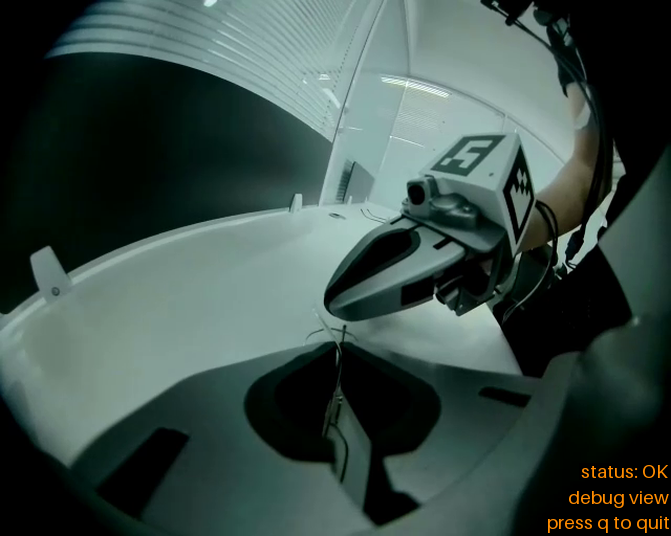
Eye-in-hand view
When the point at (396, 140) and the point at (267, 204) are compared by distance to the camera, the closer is the point at (267, 204).
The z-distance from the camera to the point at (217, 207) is 22.8 centimetres.
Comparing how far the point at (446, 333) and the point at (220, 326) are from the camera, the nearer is the point at (220, 326).
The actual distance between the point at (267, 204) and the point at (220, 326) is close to 31.2 centimetres.
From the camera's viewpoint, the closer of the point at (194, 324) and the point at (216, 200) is the point at (194, 324).
